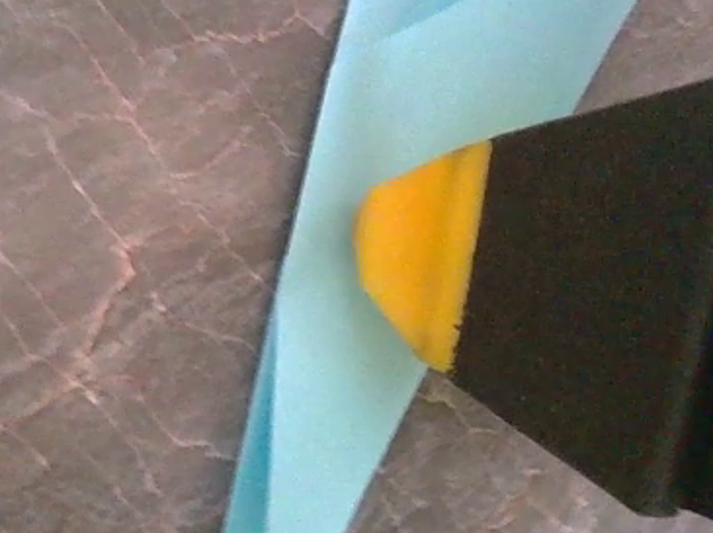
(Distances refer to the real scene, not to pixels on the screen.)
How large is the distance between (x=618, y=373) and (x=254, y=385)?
63 millimetres

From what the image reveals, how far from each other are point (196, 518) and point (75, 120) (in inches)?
2.73

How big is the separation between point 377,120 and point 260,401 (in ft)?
0.20

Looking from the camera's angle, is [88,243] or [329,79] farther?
[329,79]

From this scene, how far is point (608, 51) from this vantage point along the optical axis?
0.20 metres

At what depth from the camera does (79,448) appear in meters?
0.12

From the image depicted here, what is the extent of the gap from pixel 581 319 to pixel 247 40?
0.260ft

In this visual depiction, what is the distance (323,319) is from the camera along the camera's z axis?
14.3 cm

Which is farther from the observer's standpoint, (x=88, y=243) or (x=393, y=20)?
(x=393, y=20)

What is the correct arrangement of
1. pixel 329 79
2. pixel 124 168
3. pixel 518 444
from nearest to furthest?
pixel 124 168, pixel 329 79, pixel 518 444

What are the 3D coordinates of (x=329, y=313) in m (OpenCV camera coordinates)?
(-0.005, 0.009, 0.144)

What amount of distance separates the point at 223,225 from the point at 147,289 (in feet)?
0.06

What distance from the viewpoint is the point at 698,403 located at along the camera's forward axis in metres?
0.10

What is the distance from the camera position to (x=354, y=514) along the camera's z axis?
0.15m

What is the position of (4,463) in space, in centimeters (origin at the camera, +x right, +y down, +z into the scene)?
(-5.3, 3.0, 11.2)

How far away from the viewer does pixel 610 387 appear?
104mm

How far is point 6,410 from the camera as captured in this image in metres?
0.11

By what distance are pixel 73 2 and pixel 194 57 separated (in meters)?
0.02

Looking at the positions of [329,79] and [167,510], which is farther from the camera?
[329,79]

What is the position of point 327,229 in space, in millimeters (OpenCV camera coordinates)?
(-6, -7, 147)

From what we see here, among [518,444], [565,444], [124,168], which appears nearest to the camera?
[565,444]

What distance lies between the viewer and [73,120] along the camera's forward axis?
123mm

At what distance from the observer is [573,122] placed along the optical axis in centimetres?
10.5
